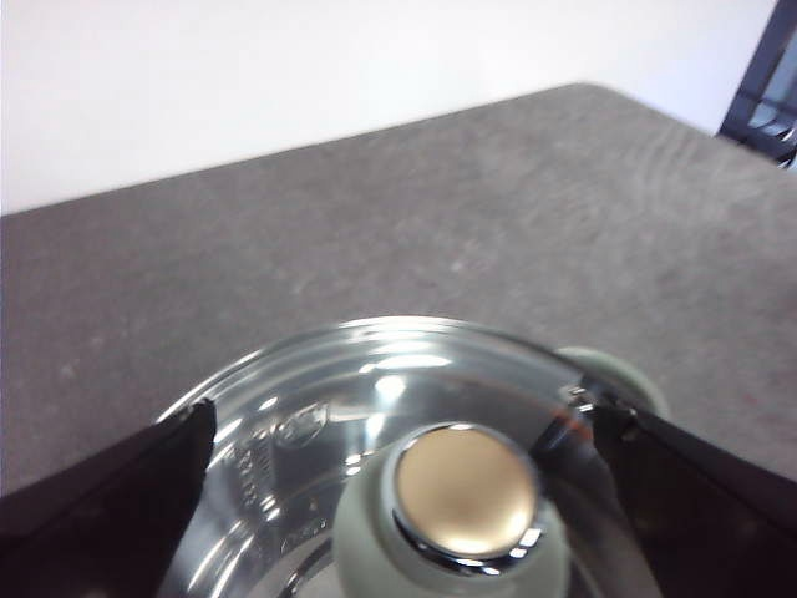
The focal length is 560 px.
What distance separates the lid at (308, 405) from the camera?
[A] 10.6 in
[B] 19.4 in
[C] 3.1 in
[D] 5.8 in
A
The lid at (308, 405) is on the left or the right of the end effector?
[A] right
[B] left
B
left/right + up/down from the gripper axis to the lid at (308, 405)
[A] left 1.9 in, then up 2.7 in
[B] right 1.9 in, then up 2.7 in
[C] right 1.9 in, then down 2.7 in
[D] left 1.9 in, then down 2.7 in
D
